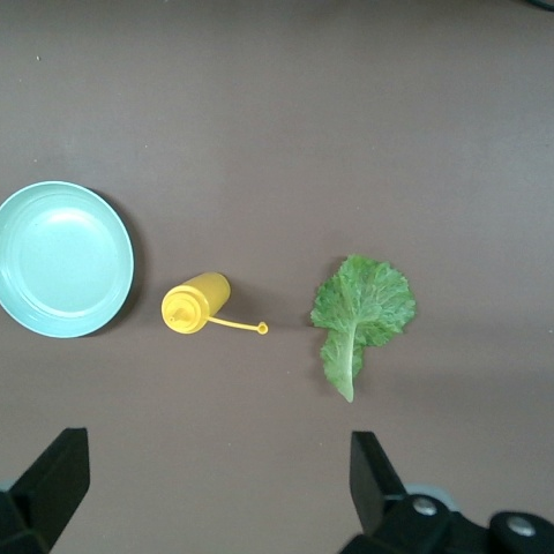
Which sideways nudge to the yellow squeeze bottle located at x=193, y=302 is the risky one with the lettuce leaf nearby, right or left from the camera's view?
right
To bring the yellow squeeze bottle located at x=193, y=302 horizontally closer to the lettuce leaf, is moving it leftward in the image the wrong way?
yes
